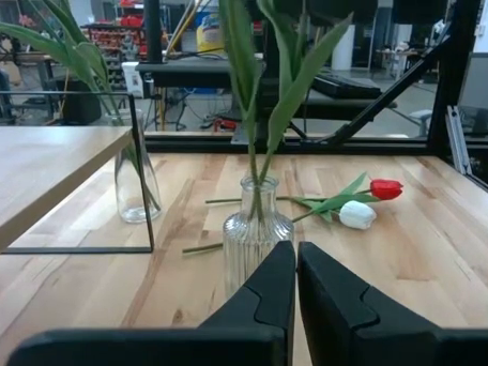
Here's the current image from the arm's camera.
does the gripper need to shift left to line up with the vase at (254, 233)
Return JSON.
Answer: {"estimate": true}
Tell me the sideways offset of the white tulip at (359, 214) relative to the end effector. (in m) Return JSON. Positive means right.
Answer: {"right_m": 0.106}
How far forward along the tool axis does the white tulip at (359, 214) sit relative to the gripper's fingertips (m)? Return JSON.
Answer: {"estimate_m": 0.303}
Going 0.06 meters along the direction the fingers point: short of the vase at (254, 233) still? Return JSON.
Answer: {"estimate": true}
